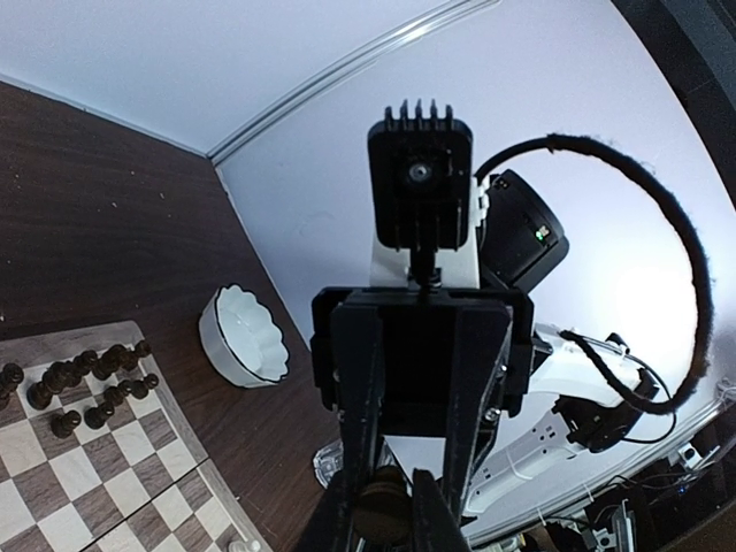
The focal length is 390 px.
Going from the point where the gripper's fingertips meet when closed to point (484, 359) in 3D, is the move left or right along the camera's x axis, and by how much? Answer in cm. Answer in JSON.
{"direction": "right", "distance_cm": 3.6}

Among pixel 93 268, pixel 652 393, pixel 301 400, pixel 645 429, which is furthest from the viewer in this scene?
pixel 645 429

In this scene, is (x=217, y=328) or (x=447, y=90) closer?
(x=217, y=328)

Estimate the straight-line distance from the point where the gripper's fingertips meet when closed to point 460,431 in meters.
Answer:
0.029

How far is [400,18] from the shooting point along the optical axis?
2.166 feet

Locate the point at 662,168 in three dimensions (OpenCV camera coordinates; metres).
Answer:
(0.591, -0.246, 0.629)

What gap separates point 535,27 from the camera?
0.660 m

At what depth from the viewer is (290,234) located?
76.0cm

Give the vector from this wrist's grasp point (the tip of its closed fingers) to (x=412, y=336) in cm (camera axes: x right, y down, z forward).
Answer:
(1.3, -3.2, 6.8)

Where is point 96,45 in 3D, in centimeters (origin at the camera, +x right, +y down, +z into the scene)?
(-35.8, -30.7, 33.4)

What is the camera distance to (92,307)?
0.291 metres

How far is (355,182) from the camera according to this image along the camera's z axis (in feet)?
2.411

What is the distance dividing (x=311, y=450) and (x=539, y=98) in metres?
0.759

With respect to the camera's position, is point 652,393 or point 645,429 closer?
point 652,393

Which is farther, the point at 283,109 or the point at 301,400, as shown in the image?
the point at 283,109

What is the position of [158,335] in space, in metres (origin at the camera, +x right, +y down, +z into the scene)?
(-0.233, 0.051, 0.362)

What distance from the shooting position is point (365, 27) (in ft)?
2.082

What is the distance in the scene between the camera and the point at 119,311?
1.061ft

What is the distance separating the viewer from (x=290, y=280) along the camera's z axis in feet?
2.498

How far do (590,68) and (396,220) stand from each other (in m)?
0.797

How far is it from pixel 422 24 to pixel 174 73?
50.8 centimetres

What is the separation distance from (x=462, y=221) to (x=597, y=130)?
2.342 feet

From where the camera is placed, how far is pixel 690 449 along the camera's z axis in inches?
23.85

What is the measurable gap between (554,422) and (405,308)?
38.3cm

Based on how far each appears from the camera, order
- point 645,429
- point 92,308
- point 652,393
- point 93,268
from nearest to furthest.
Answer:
point 92,308
point 93,268
point 652,393
point 645,429

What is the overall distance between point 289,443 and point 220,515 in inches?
7.98

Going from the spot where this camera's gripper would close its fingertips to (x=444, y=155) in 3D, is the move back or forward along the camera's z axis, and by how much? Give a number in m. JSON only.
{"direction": "forward", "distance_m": 0.032}
